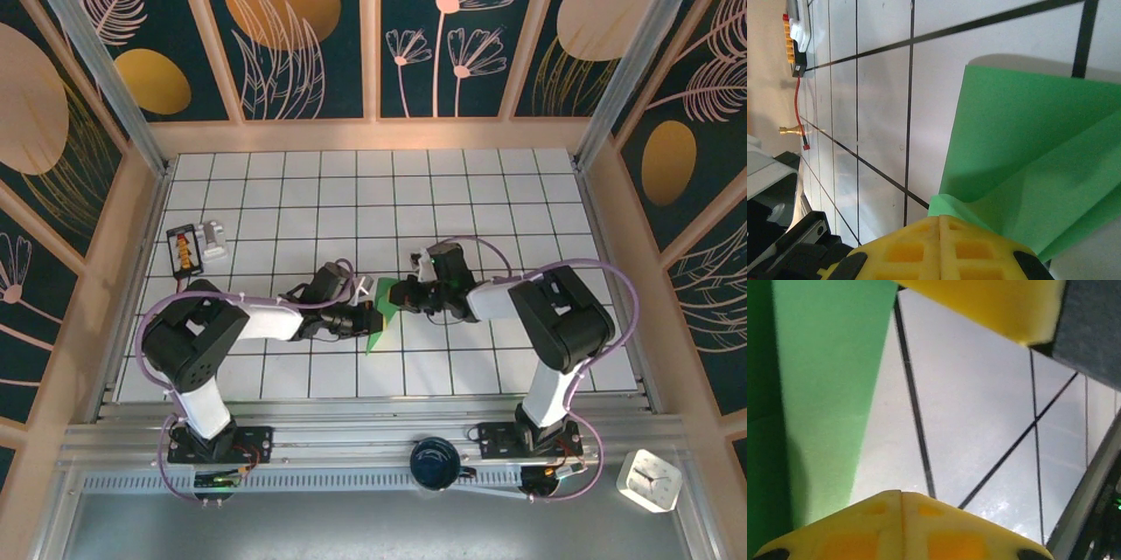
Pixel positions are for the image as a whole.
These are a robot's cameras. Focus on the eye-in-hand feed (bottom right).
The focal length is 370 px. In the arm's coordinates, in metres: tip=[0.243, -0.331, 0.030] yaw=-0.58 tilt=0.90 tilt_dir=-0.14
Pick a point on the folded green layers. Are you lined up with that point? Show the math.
Folded green layers: pixel (820, 368)
Spot straight below the gripper: (846, 489)
Error right in the image ≈ -0.011 m
Error up in the image ≈ 0.036 m
Image right, in the arm's axes = (cos(yaw), sin(yaw)) = (cos(-0.58), sin(-0.58)) = (0.836, -0.548)
Image up, in the arm's axes = (-sin(yaw), cos(yaw)) = (0.548, 0.836)
Move = error right * image right + error up * image up = -0.011 * (0.836, -0.548) + 0.036 * (0.548, 0.836) = (0.011, 0.036) m
New position = tip + move = (0.243, -0.331) + (0.011, 0.036) = (0.254, -0.295) m
Distance to move = sqrt(0.011^2 + 0.036^2) = 0.038 m
Lined up (within 0.02 m)? 0.038 >= 0.02, so no
